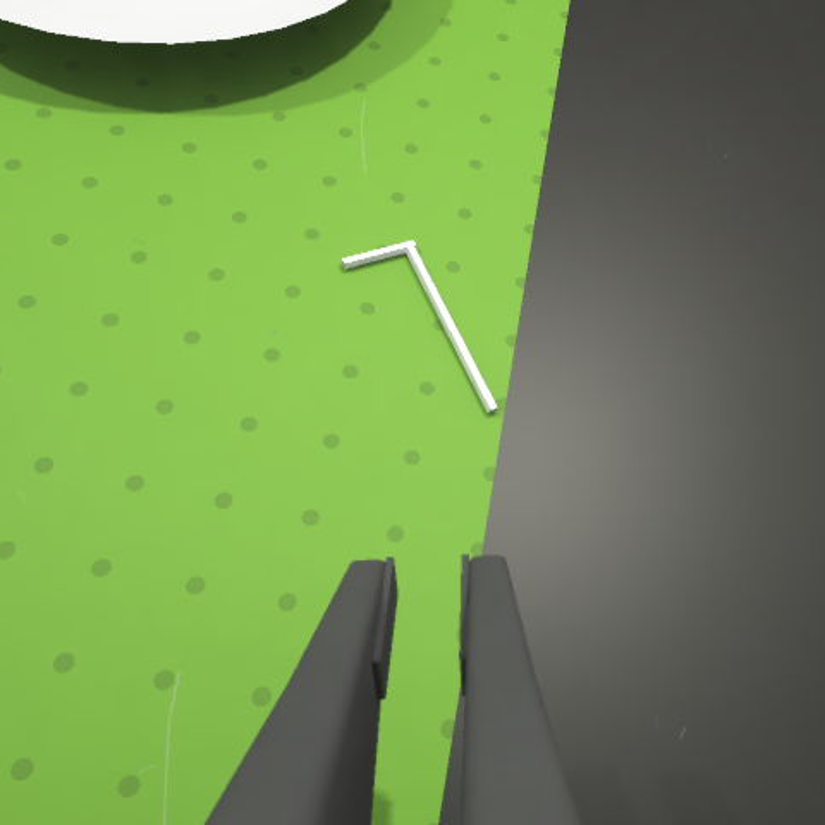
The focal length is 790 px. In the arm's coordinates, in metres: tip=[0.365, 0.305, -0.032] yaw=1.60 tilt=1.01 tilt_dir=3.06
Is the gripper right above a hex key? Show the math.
Hex key: at (437, 306)
Going straight down, the gripper lands at: (402, 645)
Error right in the picture ≈ 0.008 m
Error up in the picture ≈ 0.086 m
Picture right, in the arm's axes = (cos(yaw), sin(yaw)) = (cos(1.60), sin(1.60)) = (-0.029, 1.000)
Picture up, in the arm's axes = (-sin(yaw), cos(yaw)) = (-1.000, -0.029)
Move = error right × picture right + error up × picture up = 0.008 × (-0.029, 1.000) + 0.086 × (-1.000, -0.029) = (-0.086, 0.006) m
New position = tip + move = (0.365, 0.305) + (-0.086, 0.006) = (0.279, 0.311) m
Length of the move = √((-0.086)² + 0.006²) = 0.086 m
Lined up (within 0.02 m)? 0.086 ≥ 0.02, so no
